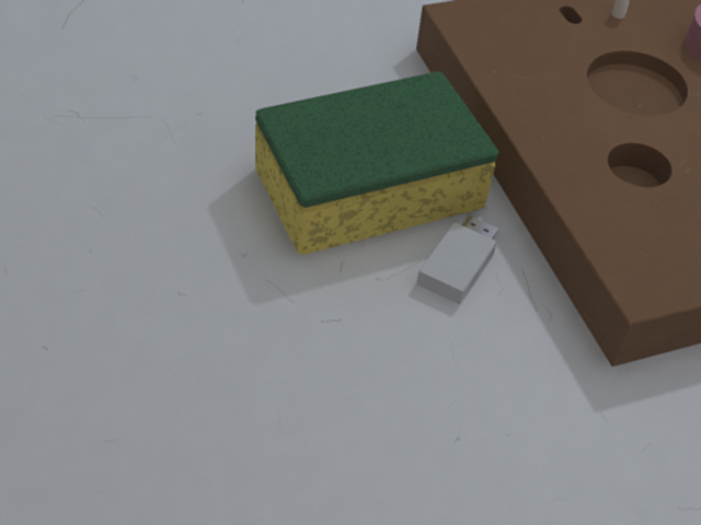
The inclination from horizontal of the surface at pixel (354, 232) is 90°.
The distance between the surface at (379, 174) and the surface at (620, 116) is 12.1 cm.
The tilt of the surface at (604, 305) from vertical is 0°.
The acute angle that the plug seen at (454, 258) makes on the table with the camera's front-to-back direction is 25°.
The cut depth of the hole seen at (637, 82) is 0.8 cm.
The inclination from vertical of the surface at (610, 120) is 90°.
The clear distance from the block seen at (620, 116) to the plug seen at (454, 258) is 1.5 cm.
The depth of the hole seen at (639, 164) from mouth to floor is 1.4 cm.
